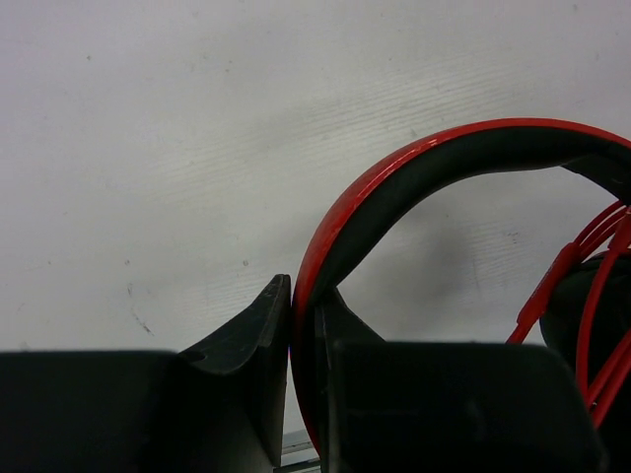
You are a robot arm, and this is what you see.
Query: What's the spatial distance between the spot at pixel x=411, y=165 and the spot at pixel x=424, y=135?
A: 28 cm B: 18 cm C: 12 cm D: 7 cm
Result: B: 18 cm
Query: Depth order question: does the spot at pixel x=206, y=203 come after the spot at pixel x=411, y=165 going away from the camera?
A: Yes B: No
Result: A: Yes
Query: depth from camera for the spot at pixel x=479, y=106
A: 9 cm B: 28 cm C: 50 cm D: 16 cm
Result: B: 28 cm
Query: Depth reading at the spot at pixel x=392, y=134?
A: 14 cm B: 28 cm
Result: B: 28 cm
